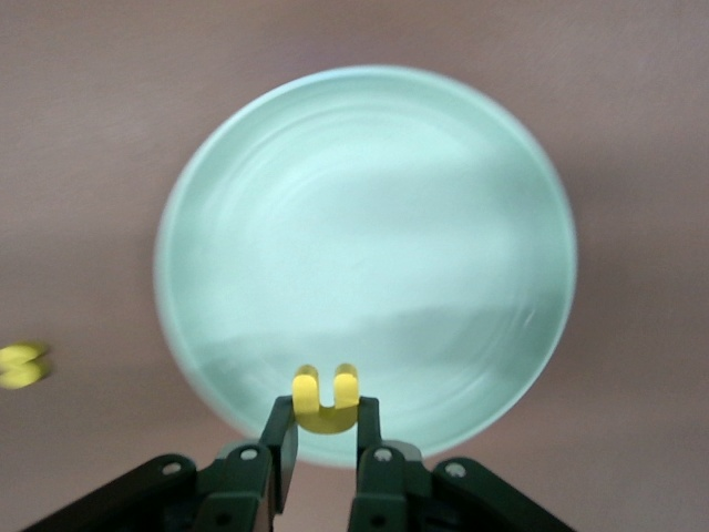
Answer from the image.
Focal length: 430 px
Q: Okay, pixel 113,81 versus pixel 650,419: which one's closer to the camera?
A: pixel 113,81
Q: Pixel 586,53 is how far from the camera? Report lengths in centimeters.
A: 20 cm
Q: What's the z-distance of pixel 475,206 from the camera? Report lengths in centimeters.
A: 22 cm
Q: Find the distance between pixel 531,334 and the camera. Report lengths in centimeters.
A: 22 cm
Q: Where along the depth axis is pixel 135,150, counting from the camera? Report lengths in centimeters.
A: 21 cm
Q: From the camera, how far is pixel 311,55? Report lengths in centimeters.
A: 20 cm
